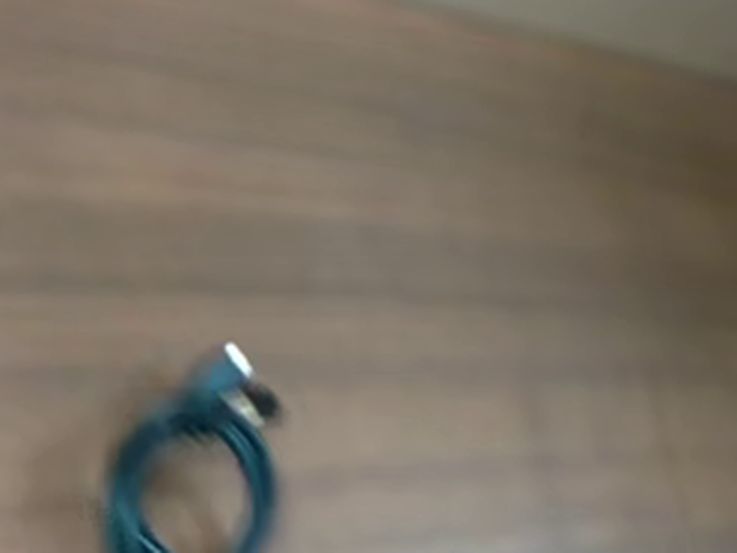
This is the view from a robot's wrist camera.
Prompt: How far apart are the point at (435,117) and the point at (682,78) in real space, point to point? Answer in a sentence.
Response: The point at (435,117) and the point at (682,78) are 29.5 cm apart.

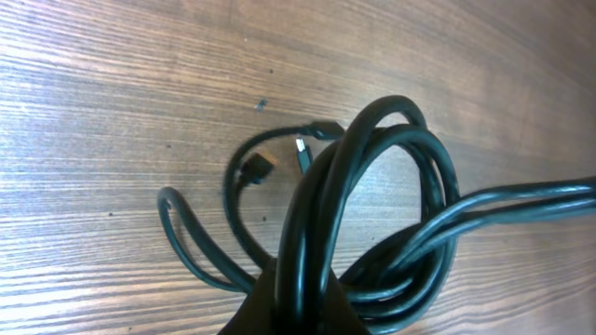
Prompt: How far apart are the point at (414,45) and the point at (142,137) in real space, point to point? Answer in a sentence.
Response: The point at (414,45) and the point at (142,137) are 27.5 cm apart.

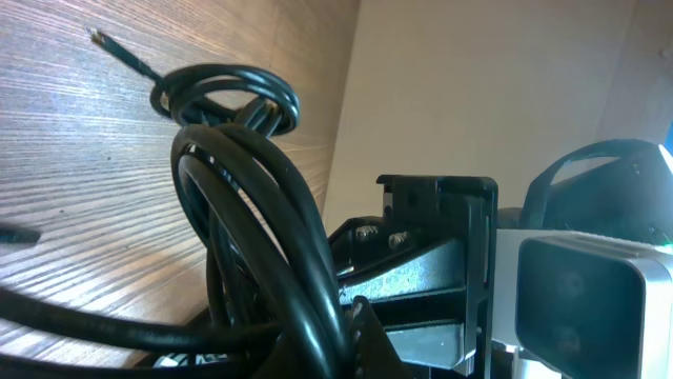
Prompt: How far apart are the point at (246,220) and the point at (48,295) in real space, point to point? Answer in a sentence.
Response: The point at (246,220) and the point at (48,295) are 28.5 cm apart.

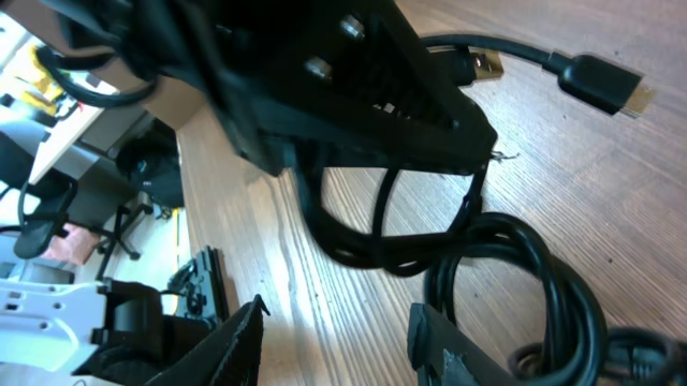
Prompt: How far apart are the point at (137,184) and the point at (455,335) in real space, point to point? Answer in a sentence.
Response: The point at (137,184) and the point at (455,335) are 229.6 cm apart.

